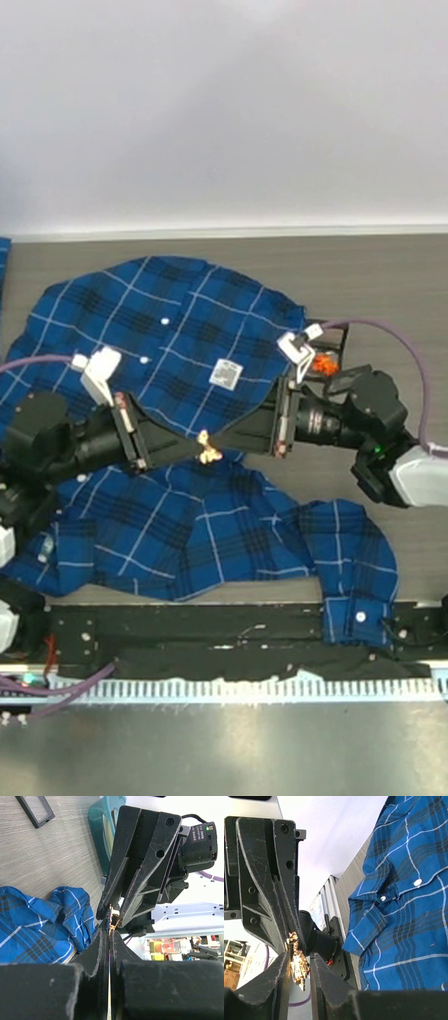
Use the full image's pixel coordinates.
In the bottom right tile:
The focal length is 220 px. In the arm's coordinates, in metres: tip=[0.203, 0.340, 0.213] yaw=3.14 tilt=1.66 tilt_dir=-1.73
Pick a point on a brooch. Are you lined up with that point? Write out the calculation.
Brooch: at (300, 966)
Spot straight below the gripper: (301, 957)
Error right in the image ≈ -0.002 m
Error up in the image ≈ -0.007 m
Image right, in the arm's axes = (cos(yaw), sin(yaw)) = (cos(3.14), sin(3.14)) = (-1.000, 0.002)
Image up, in the arm's axes = (-sin(yaw), cos(yaw)) = (-0.002, -1.000)
Move = error right · image right + error up · image up = -0.002 · (-1.000, 0.002) + (-0.007) · (-0.002, -1.000) = (0.002, 0.007) m
New position = tip + move = (0.203, 0.340) + (0.002, 0.007) = (0.205, 0.347) m
Length of the move = √(0.002² + 0.007²) = 0.007 m
Lined up (within 0.02 m)? 0.007 < 0.02, so yes
